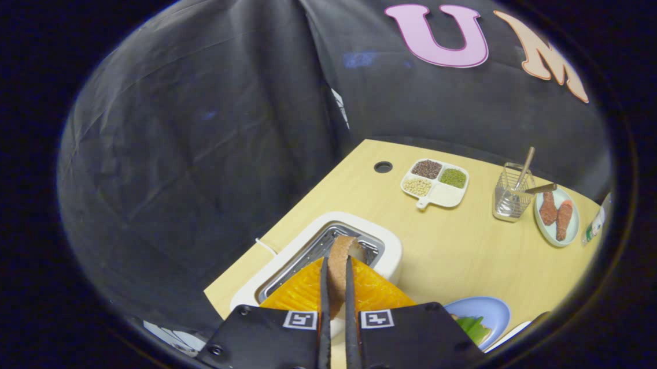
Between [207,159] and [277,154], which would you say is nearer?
[207,159]

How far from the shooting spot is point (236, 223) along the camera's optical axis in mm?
600

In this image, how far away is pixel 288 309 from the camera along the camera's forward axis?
0.073 meters

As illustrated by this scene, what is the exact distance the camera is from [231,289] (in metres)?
0.347

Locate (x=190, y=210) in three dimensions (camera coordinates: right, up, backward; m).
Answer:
(-0.434, -0.090, -0.475)

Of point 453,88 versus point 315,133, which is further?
point 315,133

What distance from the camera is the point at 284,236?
0.454 m

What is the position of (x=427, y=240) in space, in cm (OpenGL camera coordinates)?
(19.0, -12.5, -31.8)

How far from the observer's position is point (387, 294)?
85 mm

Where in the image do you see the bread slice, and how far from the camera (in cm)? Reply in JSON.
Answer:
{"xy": [340, 261], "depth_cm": 13.1}

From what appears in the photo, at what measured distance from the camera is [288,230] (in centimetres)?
46.5

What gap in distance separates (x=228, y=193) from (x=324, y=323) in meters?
0.583

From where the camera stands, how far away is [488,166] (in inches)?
15.71

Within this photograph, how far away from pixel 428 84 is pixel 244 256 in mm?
769

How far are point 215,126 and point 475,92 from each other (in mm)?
765

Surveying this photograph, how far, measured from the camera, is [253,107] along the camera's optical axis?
50.8cm

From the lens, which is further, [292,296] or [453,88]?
[453,88]

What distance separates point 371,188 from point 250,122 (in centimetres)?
42.3
